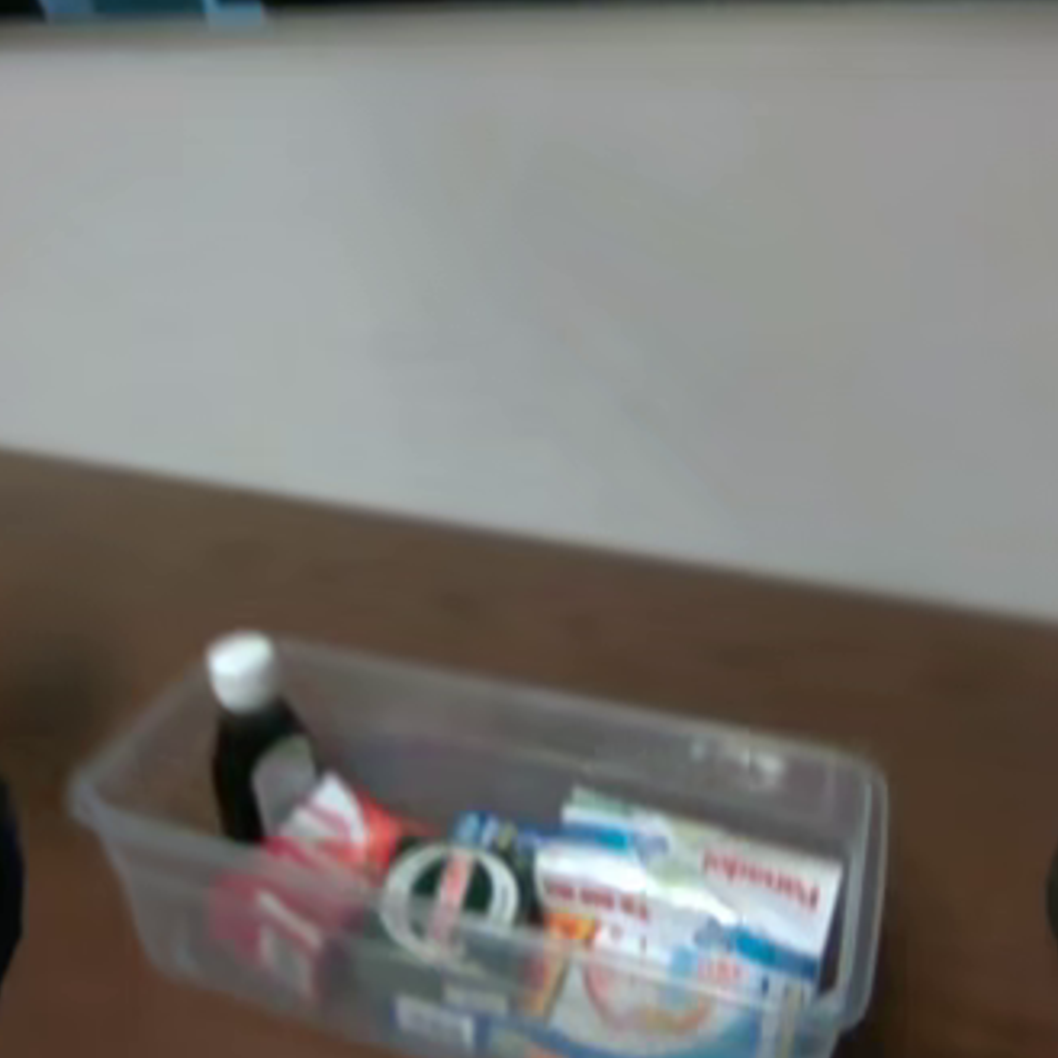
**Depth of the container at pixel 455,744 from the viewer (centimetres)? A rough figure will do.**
50 cm.

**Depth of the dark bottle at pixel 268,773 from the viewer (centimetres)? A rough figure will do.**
49 cm.

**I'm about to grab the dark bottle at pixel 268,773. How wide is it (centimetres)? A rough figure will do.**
4 cm.

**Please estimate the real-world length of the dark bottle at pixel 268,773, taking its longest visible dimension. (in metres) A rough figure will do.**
0.10 m.

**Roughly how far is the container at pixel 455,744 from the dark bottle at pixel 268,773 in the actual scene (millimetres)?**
89 mm.

